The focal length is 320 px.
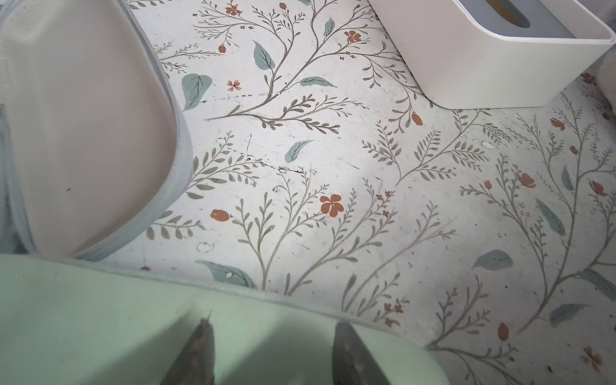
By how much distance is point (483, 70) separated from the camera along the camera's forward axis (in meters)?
0.221

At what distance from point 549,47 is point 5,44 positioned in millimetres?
355

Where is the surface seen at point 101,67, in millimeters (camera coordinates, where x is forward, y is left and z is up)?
(168, 119, 67)

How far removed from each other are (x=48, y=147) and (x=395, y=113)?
0.691ft

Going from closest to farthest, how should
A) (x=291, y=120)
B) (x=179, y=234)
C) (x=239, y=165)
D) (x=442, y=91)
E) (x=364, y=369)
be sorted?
(x=364, y=369), (x=179, y=234), (x=239, y=165), (x=291, y=120), (x=442, y=91)

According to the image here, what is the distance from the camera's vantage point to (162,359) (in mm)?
96

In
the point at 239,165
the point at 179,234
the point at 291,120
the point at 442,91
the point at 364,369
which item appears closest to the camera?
the point at 364,369

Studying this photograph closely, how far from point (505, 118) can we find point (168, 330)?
271 millimetres

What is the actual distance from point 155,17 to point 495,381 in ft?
0.953

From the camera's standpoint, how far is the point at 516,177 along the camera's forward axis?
0.750 ft

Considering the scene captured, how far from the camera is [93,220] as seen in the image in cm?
13.9

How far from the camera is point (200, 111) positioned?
7.39 inches

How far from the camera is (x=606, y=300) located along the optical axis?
19.9 cm

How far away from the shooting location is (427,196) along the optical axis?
20.0cm

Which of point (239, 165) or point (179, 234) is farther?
point (239, 165)

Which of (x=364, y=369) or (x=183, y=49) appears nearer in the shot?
(x=364, y=369)

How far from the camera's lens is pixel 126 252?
138 mm

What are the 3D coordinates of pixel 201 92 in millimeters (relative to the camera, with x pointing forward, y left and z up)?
(196, 70, 61)

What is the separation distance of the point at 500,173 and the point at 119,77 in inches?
9.68

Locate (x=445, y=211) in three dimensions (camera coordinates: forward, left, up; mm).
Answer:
(198, -80, -9)

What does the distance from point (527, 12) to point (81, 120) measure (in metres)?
0.332

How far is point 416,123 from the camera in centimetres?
23.0
